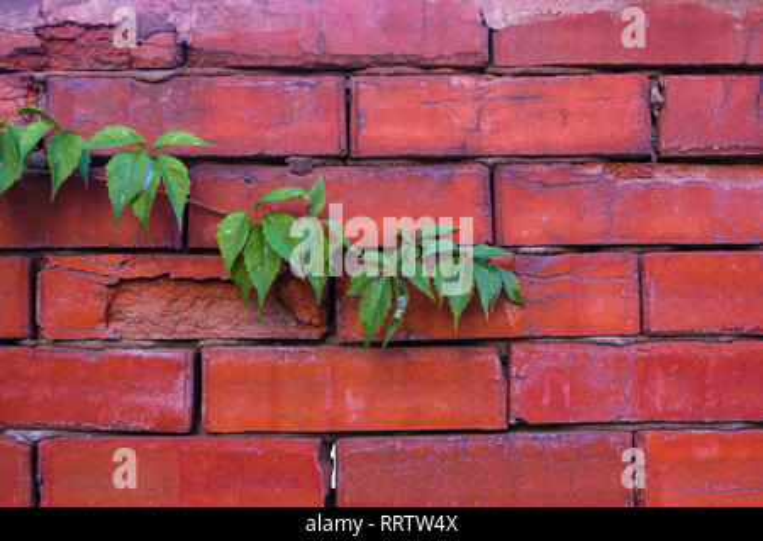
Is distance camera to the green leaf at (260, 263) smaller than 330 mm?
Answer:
no
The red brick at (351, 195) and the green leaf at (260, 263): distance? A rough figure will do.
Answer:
about 100 mm
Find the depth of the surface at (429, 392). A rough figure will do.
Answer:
about 680 mm
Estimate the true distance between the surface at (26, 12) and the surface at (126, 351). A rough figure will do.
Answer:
about 302 mm
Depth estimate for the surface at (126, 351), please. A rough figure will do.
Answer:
about 680 mm
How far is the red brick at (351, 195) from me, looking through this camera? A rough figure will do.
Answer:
about 686 mm
